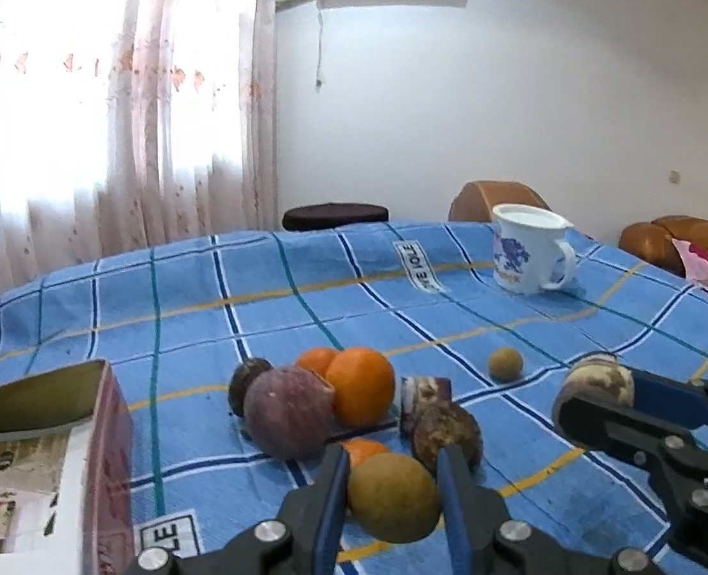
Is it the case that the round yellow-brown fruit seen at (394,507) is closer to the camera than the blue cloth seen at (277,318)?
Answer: yes
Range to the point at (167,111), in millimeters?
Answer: Around 1414 mm.
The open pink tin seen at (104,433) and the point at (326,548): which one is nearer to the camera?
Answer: The nearer one is the point at (326,548).
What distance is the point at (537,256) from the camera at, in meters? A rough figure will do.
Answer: Roughly 0.43 m from the viewpoint.
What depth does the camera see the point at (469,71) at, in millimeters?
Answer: Roughly 2200 mm.
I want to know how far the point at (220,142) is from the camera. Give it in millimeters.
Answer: Close to 1960 mm.
